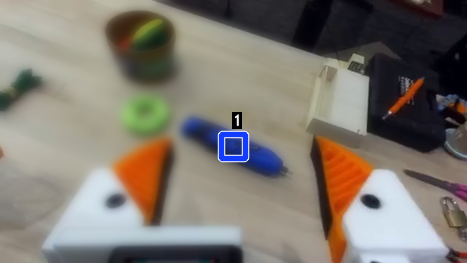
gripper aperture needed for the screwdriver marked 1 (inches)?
2.1

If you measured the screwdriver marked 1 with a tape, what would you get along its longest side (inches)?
8.7

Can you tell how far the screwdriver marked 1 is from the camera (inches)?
19.3

